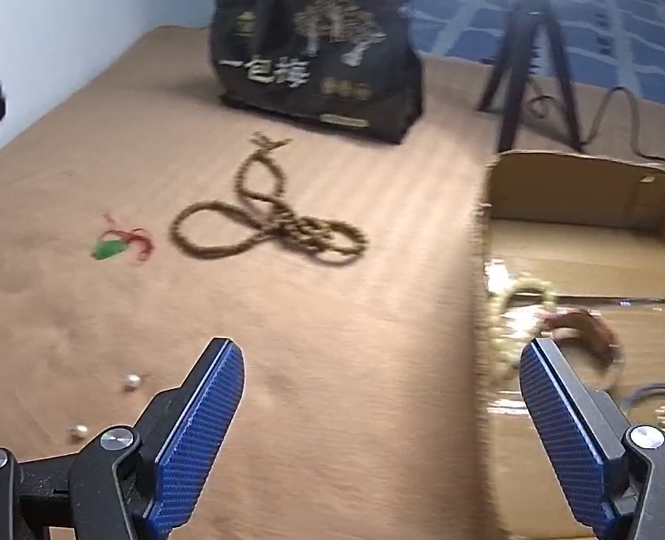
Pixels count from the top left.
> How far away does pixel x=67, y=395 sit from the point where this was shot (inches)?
approximately 11.1 inches
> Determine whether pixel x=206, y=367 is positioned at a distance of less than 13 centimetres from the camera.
yes
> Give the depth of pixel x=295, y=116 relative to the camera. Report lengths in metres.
approximately 0.479 metres
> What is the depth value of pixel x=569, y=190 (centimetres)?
approximately 31.5 centimetres
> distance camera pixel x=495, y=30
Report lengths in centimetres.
approximately 66.3 centimetres
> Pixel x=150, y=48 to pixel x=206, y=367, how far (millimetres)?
approximately 703 millimetres
